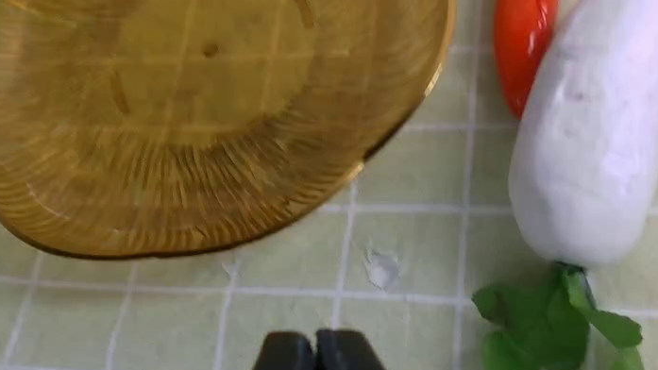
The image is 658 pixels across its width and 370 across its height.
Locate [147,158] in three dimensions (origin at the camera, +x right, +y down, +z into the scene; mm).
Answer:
(-86, -13, 404)

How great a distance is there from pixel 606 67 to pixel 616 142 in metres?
0.029

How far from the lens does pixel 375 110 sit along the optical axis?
14.60 inches

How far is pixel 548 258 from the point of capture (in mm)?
311

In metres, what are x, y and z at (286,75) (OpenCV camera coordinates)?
(-0.020, -0.053, 0.407)

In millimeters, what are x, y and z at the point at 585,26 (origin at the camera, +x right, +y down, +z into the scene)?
(95, -59, 325)

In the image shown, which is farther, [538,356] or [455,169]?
[455,169]

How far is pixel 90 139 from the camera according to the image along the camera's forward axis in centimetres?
41.7

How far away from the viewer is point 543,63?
0.332m

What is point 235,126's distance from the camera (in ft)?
1.315

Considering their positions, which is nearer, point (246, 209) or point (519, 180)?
point (519, 180)

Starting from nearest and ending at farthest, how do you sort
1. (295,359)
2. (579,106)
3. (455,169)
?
(295,359)
(579,106)
(455,169)

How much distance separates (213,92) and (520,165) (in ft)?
0.534

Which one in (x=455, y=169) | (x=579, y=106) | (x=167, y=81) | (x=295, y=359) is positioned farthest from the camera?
(x=167, y=81)

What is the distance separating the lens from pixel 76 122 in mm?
422

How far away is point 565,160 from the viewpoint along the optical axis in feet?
0.991

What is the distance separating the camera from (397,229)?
1.188 ft

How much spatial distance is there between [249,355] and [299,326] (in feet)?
0.079

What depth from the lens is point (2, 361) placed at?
37.9 cm

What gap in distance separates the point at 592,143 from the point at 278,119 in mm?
149

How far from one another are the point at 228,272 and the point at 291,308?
34mm
